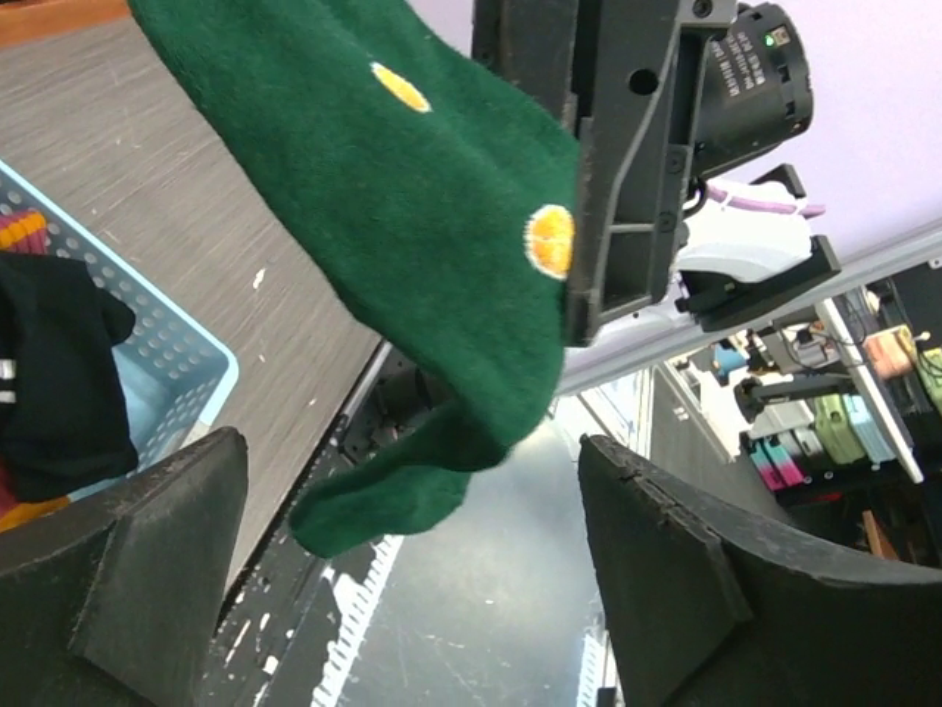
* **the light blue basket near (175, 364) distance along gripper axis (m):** 0.24
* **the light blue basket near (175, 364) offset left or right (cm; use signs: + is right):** -19
